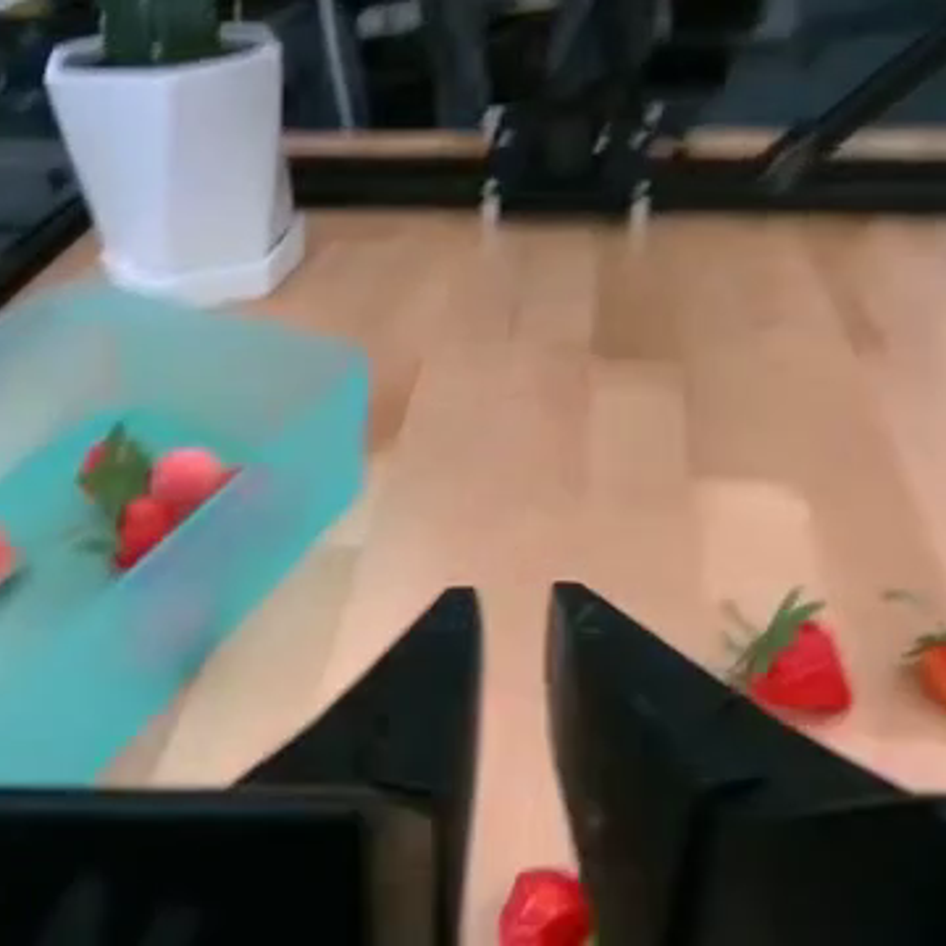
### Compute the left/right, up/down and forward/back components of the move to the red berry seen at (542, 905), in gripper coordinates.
0.7 inches right, 4.9 inches down, 2.9 inches forward

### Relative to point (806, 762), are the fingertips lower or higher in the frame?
higher

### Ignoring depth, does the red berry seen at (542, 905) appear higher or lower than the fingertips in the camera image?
lower

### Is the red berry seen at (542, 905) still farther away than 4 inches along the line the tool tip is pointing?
no

